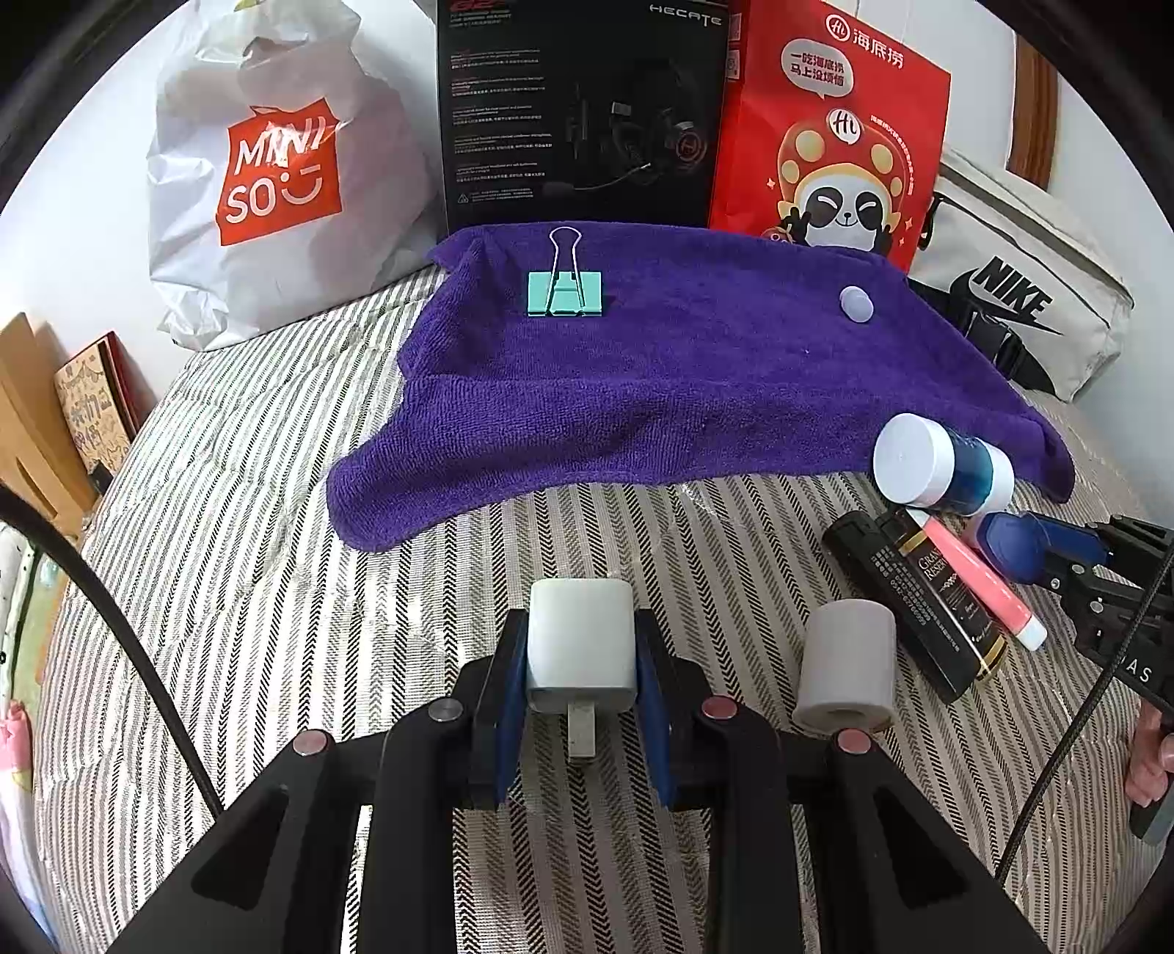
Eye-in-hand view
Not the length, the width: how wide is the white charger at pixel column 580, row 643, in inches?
1.0 in

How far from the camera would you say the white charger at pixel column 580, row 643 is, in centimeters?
10.0 cm

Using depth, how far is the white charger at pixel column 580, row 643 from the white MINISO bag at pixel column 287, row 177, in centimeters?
28.4 cm

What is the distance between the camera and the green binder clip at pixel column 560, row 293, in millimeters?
231 mm

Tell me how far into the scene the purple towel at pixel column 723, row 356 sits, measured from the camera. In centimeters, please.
21.4 cm

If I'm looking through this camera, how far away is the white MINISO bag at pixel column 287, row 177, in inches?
6.4 in

